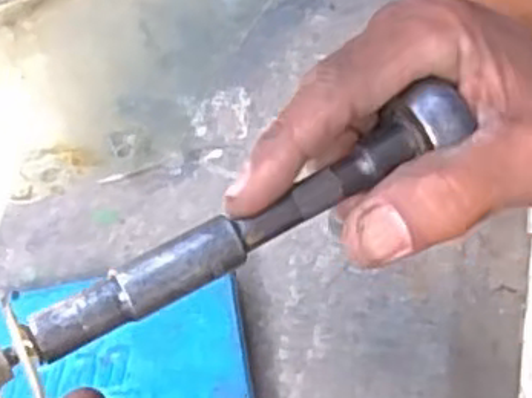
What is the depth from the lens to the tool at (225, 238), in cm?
26.5
